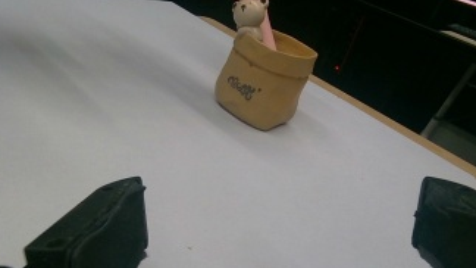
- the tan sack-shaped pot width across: 7.5 cm
